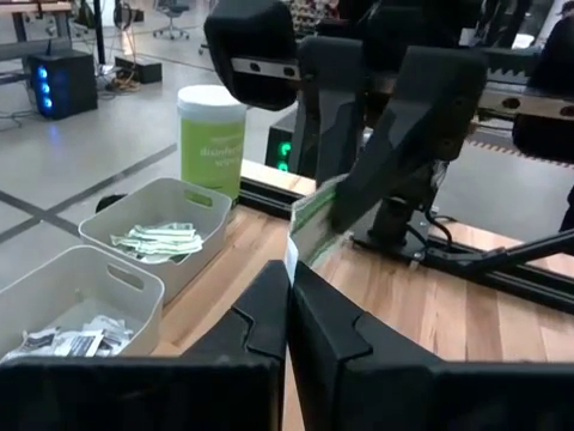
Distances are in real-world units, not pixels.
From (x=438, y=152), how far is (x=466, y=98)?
30mm

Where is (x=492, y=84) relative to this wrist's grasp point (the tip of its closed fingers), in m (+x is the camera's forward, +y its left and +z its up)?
(0.061, -0.086, 0.075)

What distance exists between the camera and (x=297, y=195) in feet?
2.555

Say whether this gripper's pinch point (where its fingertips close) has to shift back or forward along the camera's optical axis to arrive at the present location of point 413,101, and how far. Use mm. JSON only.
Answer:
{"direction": "forward", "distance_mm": 51}

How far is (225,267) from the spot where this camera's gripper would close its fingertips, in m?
0.484

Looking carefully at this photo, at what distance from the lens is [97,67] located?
4116 mm

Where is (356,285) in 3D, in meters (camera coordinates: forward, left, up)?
(0.593, -0.103, -0.105)

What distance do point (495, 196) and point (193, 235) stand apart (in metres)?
3.040

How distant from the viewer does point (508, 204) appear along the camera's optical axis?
9.798ft

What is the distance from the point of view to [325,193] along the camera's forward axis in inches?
5.60

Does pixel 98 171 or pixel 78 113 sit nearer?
pixel 98 171

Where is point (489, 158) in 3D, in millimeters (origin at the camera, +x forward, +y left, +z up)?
(3787, -1880, 529)

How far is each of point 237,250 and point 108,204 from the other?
0.741 feet

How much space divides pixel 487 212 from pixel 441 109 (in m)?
2.977

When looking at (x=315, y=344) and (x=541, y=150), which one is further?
(x=541, y=150)

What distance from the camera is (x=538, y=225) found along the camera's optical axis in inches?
108.04

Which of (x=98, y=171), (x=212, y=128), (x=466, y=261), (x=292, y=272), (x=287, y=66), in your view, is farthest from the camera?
(x=98, y=171)

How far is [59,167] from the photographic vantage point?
261.0 centimetres

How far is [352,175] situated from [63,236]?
217.2 cm

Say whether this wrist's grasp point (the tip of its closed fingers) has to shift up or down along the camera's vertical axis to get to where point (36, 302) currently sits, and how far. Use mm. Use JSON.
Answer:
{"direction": "down", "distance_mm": 78}

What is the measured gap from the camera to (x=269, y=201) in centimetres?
74.8

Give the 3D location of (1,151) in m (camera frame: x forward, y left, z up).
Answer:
(2.674, 2.118, 0.476)

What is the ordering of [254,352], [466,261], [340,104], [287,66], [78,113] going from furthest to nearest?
1. [78,113]
2. [466,261]
3. [287,66]
4. [340,104]
5. [254,352]

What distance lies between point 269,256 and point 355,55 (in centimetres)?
47.8

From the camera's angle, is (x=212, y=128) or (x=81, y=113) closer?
(x=212, y=128)

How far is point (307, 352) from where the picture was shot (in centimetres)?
8.0

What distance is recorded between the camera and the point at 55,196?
2268 mm
